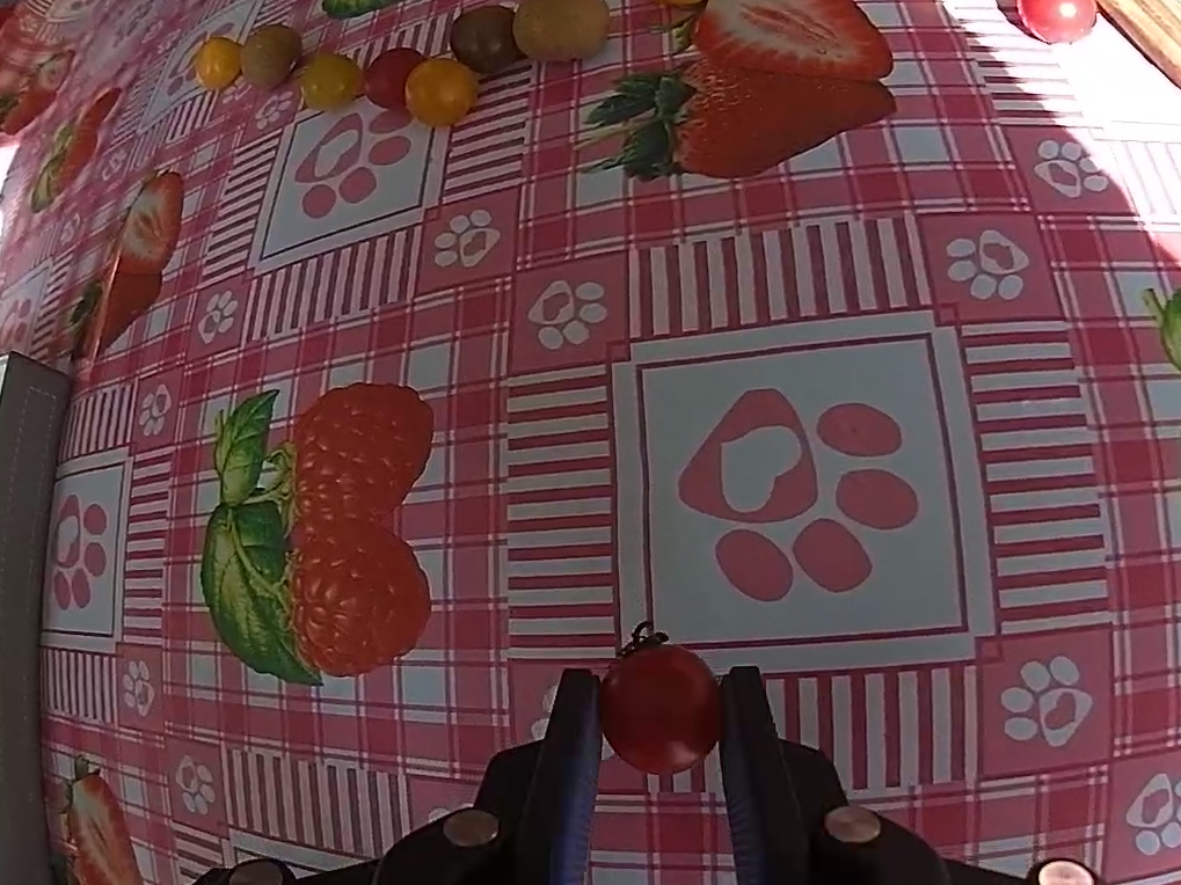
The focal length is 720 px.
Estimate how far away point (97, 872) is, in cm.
17.8
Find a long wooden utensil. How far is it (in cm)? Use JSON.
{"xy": [1179, 49], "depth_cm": 12.4}
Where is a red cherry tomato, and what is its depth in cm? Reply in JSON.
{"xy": [657, 702], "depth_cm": 11.4}
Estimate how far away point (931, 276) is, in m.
0.141
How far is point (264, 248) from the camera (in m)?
0.195
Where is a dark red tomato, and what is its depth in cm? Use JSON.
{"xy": [386, 74], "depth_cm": 17.6}
